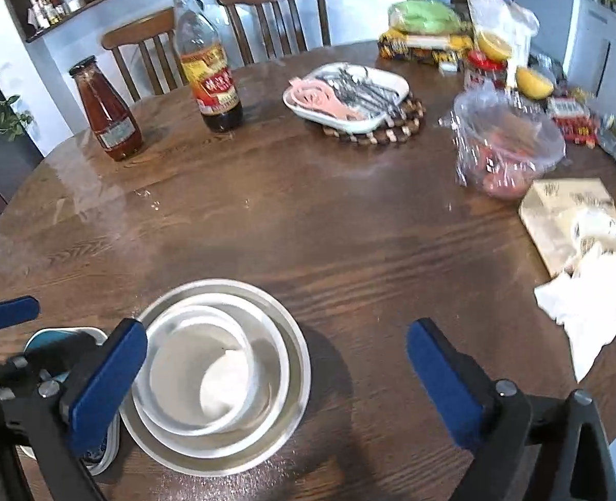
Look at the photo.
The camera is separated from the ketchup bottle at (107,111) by 381 mm.
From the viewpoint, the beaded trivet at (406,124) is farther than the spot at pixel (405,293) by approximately 113 mm.
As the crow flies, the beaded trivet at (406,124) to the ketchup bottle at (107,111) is 441 mm.
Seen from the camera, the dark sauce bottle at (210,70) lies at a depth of 357 mm.
